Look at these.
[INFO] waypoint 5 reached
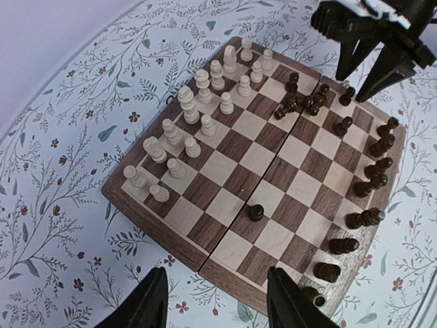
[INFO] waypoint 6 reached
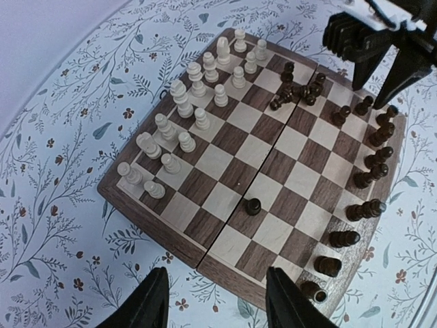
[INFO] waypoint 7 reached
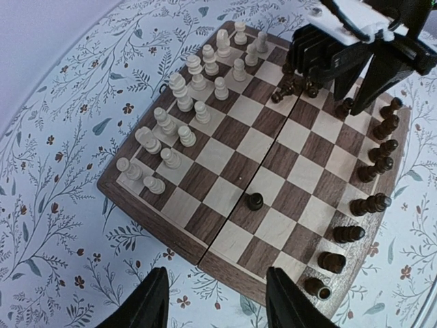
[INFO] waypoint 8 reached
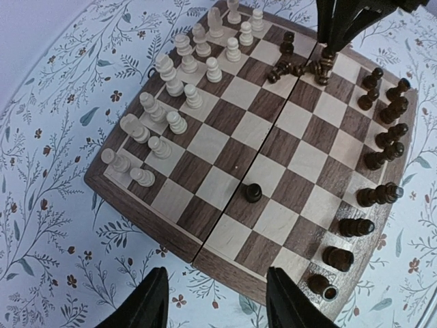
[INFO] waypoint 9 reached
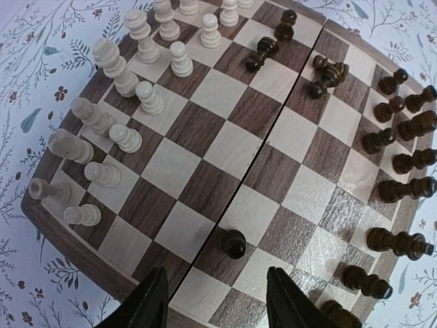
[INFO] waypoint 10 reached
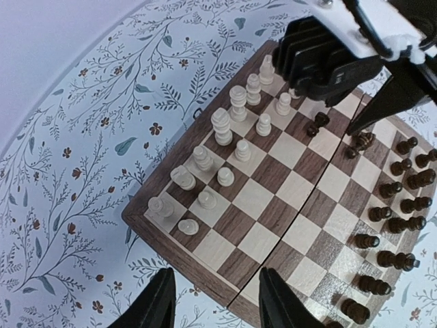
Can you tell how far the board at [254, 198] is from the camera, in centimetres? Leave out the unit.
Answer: 22
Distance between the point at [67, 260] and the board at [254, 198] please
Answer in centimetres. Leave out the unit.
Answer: 25
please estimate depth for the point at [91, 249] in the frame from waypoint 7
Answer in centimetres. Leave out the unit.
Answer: 24
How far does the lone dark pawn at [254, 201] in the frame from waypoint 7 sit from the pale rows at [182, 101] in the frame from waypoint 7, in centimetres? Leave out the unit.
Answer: 12
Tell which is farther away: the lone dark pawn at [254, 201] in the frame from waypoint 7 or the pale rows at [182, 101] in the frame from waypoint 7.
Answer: pale rows
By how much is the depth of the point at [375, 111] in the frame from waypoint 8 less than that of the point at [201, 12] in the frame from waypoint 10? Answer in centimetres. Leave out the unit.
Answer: 14
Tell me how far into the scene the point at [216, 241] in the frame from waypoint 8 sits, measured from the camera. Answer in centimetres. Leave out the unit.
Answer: 19
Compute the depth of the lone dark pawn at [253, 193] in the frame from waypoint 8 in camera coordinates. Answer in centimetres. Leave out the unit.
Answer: 19
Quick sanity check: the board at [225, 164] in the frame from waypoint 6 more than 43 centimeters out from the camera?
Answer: No.
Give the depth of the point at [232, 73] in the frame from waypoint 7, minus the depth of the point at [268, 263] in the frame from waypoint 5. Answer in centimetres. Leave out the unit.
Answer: 6
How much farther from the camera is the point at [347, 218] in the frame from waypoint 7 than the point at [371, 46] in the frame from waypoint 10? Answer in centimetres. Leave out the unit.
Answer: 13
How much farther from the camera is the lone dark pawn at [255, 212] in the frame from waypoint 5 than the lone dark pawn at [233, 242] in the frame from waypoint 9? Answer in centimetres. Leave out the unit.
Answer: 8
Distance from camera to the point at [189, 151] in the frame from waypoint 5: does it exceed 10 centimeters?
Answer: Yes.
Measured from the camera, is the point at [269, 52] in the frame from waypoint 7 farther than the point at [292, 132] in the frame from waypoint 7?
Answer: Yes.
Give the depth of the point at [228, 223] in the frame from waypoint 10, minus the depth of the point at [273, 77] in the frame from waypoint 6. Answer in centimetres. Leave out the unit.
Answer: -5
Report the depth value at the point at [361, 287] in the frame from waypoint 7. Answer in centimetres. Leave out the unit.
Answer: 20
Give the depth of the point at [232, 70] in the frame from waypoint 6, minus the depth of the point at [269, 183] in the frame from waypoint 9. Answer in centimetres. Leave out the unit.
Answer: 13
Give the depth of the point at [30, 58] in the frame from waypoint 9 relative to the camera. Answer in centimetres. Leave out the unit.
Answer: 20
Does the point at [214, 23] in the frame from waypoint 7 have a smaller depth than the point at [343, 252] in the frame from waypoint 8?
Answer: No.
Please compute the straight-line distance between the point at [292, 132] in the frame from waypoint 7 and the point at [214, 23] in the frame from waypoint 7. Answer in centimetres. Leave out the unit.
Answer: 23
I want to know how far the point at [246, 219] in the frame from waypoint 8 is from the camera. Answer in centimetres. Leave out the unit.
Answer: 19
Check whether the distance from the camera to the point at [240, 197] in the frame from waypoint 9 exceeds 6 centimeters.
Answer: Yes.
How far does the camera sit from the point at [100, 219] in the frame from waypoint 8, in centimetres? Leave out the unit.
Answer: 23
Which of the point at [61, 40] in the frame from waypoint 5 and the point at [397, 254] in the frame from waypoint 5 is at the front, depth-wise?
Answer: point at [397, 254] in the frame from waypoint 5
